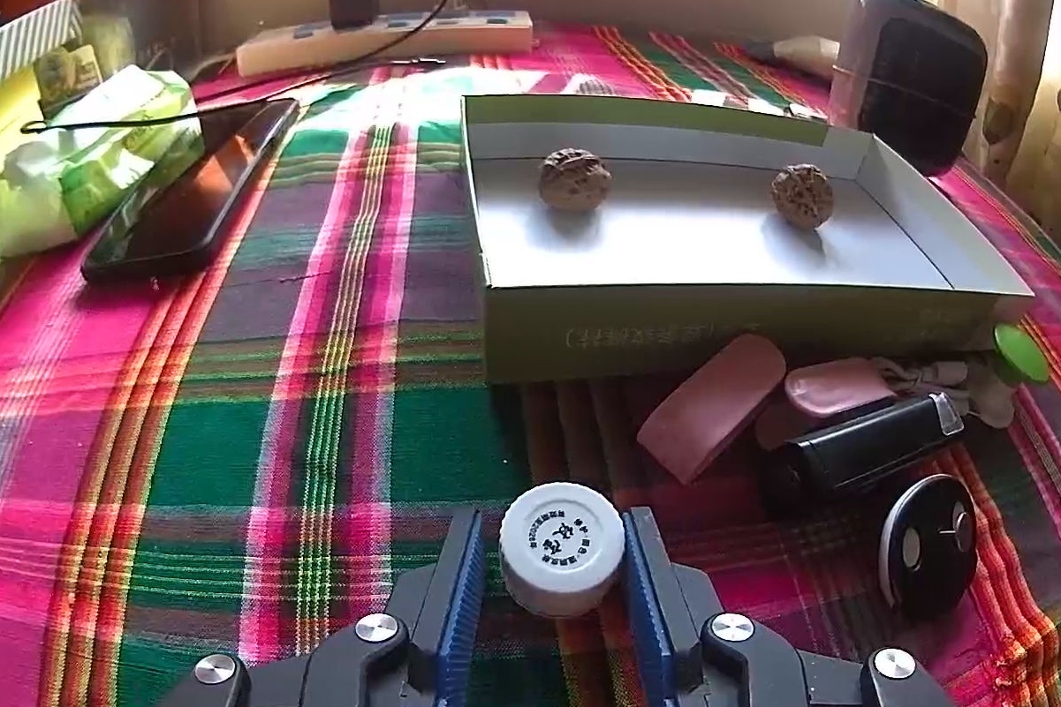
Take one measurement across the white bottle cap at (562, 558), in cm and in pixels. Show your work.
True span ≈ 3.0 cm
Edges: (562, 482), (562, 618)
Apparent span = 618 - 482 = 136 px
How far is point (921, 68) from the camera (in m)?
0.256
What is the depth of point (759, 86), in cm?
40.7
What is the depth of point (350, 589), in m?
0.116
